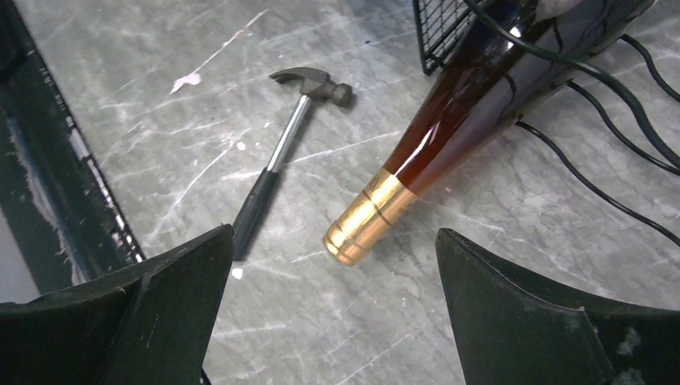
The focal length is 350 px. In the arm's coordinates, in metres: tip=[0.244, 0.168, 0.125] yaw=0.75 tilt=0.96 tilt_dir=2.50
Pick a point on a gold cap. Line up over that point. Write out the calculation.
Gold cap: pixel (386, 198)
Spot straight below the gripper: (363, 228)
Error right in the picture ≈ 0.013 m
Error up in the picture ≈ 0.018 m
Picture right, in the arm's axes = (cos(yaw), sin(yaw)) = (cos(0.75), sin(0.75)) = (0.732, 0.682)
Picture up, in the arm's axes = (-sin(yaw), cos(yaw)) = (-0.682, 0.732)
Move = error right * picture right + error up * picture up = 0.013 * (0.732, 0.682) + 0.018 * (-0.682, 0.732) = (-0.003, 0.022) m
Target = tip + move = (0.244, 0.168) + (-0.003, 0.022) = (0.241, 0.190) m
Length of the move = sqrt((-0.003)^2 + 0.022^2) = 0.022 m
Lined up before the move (within 0.02 m)? 0.022 >= 0.02, so no
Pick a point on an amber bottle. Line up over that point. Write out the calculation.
Amber bottle: pixel (496, 80)
Spot straight below the gripper: (363, 228)
Error right in the picture ≈ 0.076 m
Error up in the picture ≈ 0.081 m
Picture right, in the arm's axes = (cos(yaw), sin(yaw)) = (cos(0.75), sin(0.75)) = (0.732, 0.682)
Picture up, in the arm's axes = (-sin(yaw), cos(yaw)) = (-0.682, 0.732)
Move = error right * picture right + error up * picture up = 0.076 * (0.732, 0.682) + 0.081 * (-0.682, 0.732) = (0.000, 0.111) m
Target = tip + move = (0.244, 0.168) + (0.000, 0.111) = (0.244, 0.279) m
Length of the move = sqrt(0.000^2 + 0.111^2) = 0.111 m
Lined up before the move (within 0.02 m)? 0.111 >= 0.02, so no
